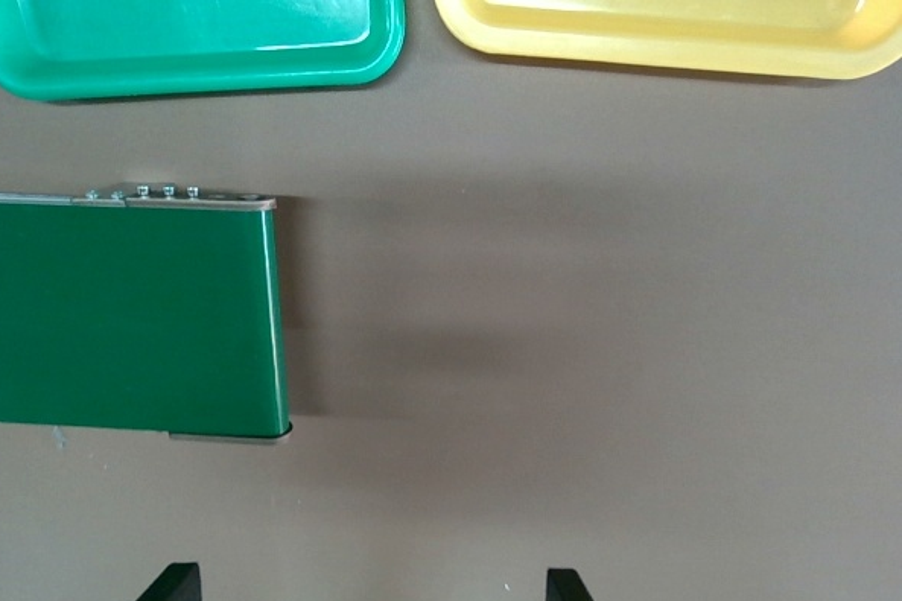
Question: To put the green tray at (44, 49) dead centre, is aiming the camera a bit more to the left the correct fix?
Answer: yes

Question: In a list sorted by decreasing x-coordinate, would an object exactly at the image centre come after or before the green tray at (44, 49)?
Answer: before

